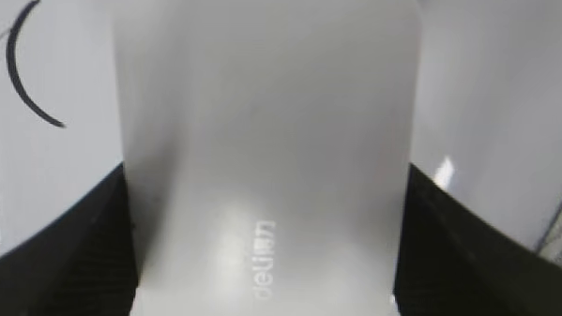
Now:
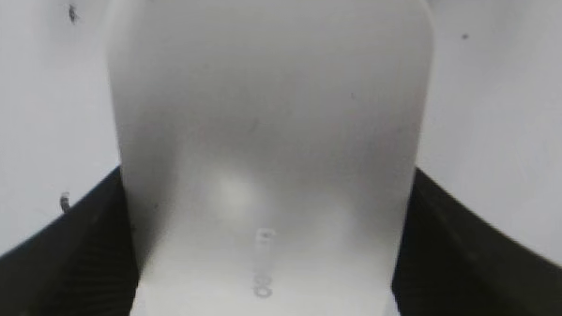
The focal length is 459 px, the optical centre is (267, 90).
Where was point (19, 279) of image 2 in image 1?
on the gripper
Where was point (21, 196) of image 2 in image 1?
out of view
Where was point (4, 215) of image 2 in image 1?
out of view
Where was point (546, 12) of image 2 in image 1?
out of view
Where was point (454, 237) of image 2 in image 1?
on the gripper
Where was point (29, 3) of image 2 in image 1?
out of view
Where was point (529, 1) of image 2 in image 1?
out of view
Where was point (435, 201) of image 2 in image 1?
on the gripper
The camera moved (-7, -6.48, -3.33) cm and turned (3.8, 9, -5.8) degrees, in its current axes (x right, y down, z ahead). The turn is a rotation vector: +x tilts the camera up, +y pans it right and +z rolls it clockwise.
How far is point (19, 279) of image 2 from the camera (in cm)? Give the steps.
Match in image 1: it moves with the camera, so can't triangulate
Depth by eye ≈ 6.9 cm
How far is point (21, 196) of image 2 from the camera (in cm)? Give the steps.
Match in image 1: out of view, so can't triangulate
Depth by eye ≈ 19.2 cm
